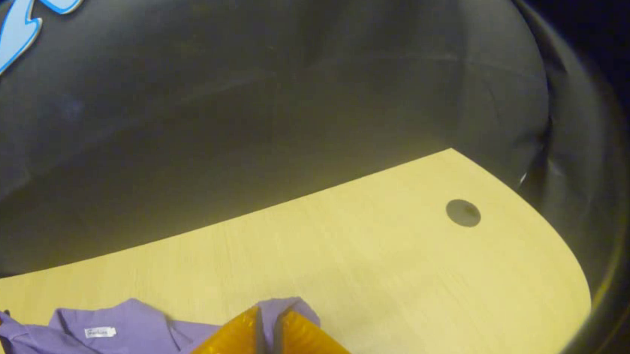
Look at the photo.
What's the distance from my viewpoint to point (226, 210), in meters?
0.288 meters

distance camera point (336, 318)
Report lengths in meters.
0.173 meters

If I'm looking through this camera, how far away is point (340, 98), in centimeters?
26.7 centimeters

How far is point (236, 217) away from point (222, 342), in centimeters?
23.0 centimeters

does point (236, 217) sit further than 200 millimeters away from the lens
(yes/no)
yes

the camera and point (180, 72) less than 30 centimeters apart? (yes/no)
yes

